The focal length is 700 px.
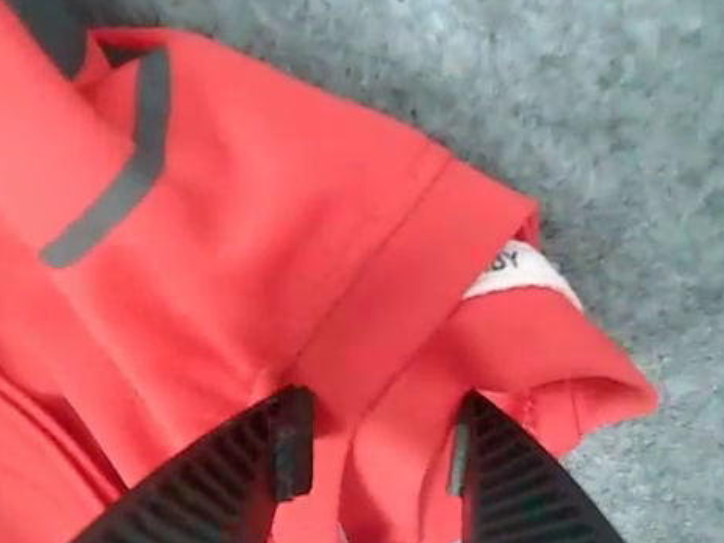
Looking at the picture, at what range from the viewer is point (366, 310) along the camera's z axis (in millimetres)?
131

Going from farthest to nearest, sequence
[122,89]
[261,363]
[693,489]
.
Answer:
[693,489] → [261,363] → [122,89]

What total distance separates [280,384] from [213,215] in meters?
0.037

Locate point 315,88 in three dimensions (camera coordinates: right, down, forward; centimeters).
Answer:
(-0.8, -3.1, 12.1)

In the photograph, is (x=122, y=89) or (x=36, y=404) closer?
(x=122, y=89)

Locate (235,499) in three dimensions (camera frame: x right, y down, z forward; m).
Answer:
(-0.018, 0.033, 0.100)

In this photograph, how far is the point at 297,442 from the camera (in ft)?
0.394

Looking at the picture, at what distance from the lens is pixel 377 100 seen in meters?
0.123

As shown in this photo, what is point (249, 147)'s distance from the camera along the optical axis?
0.120 metres

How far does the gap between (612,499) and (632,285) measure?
0.056 meters

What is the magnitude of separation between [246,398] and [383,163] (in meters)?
0.055

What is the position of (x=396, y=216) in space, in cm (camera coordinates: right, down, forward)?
(0.6, -1.0, 12.6)

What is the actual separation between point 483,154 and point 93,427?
3.87 inches

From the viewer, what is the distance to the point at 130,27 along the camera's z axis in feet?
0.388

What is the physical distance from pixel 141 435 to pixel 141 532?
0.202 ft

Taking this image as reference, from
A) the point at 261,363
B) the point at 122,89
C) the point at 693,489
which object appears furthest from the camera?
the point at 693,489

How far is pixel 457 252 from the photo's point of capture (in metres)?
0.124

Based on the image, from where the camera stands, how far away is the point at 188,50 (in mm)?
115

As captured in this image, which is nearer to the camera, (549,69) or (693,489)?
(549,69)

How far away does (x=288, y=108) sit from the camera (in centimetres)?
11.9

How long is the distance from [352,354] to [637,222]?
5.8 cm

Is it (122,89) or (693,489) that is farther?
(693,489)

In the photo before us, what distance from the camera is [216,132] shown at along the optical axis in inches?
4.72
